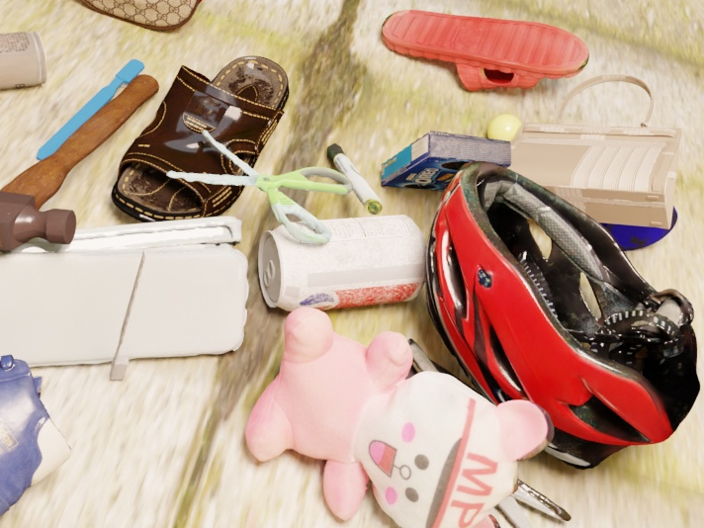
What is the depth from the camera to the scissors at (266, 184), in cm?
78.5
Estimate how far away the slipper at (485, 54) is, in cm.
109.2
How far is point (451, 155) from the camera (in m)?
0.86
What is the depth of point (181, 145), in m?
0.84
